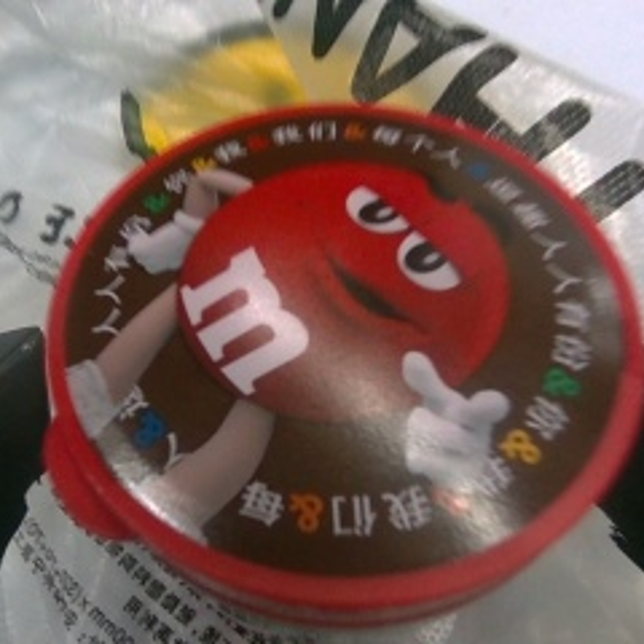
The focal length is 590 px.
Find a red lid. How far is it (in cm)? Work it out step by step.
Position in the image: (347, 350)
Edges: (86, 232), (602, 490)
Size in the image = √((602 − 86)² + (490 − 232)²) = 577 px
True size ≈ 6.1 cm
Distance from the camera = focal length × true size / size in the image = 590 × 6.1 / 577 = 6.2 cm
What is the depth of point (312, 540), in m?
0.050
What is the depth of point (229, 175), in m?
0.073
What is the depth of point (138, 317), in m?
0.063
